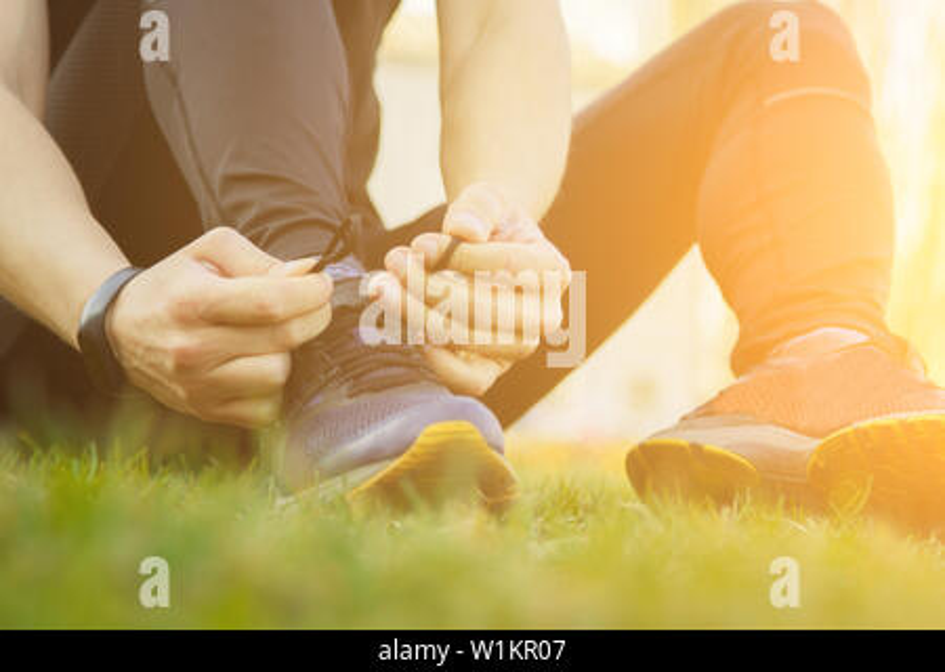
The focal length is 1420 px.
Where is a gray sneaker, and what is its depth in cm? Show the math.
Pixel: (385, 425)
Edges: (295, 368), (511, 498)
Size in pixels = √((511 - 295)² + (498 - 368)²) = 252 px
True size ≈ 13.7 cm
Distance = focal length · true size / size in pixels = 1420 · 13.7 / 252 = 77.2 cm
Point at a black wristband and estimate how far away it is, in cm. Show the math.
Pixel: (99, 337)
Edges: (99, 389), (112, 276)
Size in pixels = √((112 - 99)² + (389 - 276)²) = 114 px
True size ≈ 6.4 cm
Distance = focal length · true size / size in pixels = 1420 · 6.4 / 114 = 79.7 cm
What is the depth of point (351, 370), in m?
0.804
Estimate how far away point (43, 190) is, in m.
0.840
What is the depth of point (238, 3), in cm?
84.6
